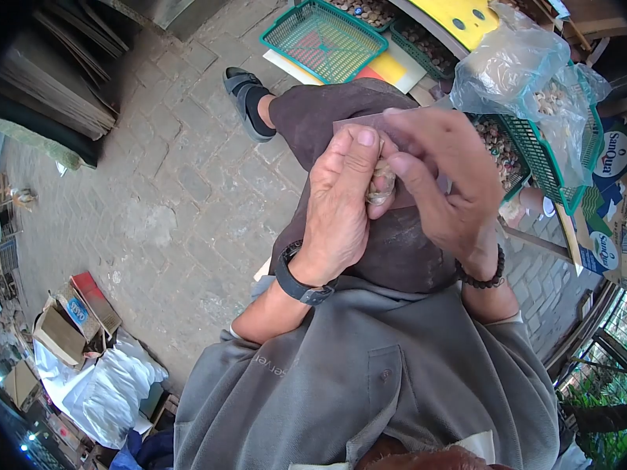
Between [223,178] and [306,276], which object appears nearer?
[306,276]

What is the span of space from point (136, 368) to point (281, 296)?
1.44m

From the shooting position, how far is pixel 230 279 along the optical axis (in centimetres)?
97.7

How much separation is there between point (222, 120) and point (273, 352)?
2.857ft

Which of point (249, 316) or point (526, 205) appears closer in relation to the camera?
point (249, 316)

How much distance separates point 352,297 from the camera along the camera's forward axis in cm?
31.4

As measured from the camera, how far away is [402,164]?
16.1 cm

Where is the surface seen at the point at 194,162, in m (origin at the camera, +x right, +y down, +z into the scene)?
(-0.483, -0.293, 0.859)

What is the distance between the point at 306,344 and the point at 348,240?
0.13 m

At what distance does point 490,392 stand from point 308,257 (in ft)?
0.73

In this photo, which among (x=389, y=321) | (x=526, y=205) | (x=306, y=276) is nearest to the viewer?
(x=306, y=276)

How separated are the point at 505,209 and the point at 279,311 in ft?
2.85

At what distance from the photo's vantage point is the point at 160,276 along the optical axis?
3.237 feet

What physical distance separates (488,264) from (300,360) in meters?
0.21

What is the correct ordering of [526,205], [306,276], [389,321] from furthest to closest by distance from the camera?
[526,205], [389,321], [306,276]

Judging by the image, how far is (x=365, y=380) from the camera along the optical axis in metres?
0.20

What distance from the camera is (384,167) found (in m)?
0.19

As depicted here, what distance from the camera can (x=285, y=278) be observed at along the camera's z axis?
23.4 centimetres

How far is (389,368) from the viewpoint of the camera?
0.20m

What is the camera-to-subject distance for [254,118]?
54.3 centimetres

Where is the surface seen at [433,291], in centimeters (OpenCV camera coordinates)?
(18.3, 8.7, 32.9)

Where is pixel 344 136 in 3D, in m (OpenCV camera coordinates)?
(0.024, -0.080, 0.182)
